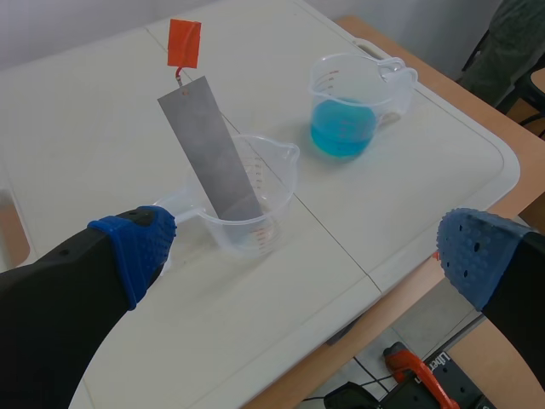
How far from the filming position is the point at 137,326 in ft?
0.942

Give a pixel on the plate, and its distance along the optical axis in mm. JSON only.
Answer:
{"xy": [209, 148], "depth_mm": 291}

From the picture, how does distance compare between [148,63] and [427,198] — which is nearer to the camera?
[427,198]

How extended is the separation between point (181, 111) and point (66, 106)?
26.7cm

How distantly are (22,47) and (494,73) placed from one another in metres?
1.321

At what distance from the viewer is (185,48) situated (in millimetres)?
230

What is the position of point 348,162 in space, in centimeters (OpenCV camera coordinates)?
(8.6, -5.7, 39.4)

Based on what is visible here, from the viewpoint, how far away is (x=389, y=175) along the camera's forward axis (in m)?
0.386

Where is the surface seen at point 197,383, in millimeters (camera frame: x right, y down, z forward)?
(-62, 138, 266)

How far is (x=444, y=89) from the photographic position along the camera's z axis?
80.8cm

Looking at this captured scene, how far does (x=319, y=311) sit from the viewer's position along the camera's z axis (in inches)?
11.78

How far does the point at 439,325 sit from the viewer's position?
1153 mm

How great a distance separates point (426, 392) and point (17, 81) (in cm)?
70.3

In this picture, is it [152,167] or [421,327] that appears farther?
[421,327]

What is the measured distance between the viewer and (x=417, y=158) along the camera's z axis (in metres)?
0.399

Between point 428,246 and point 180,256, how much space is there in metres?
0.248

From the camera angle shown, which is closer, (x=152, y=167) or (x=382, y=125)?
(x=152, y=167)

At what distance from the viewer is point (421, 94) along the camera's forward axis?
1.518ft
